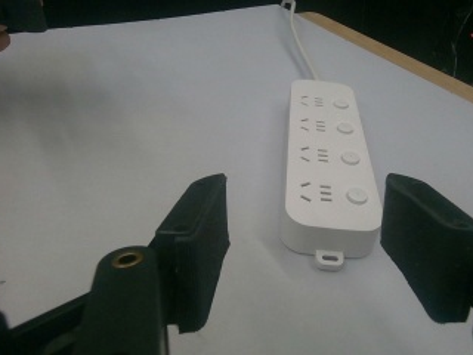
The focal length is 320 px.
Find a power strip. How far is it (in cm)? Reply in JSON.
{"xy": [328, 167], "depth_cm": 24.5}
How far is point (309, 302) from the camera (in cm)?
19.8
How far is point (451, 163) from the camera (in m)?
0.317
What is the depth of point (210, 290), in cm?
8.0
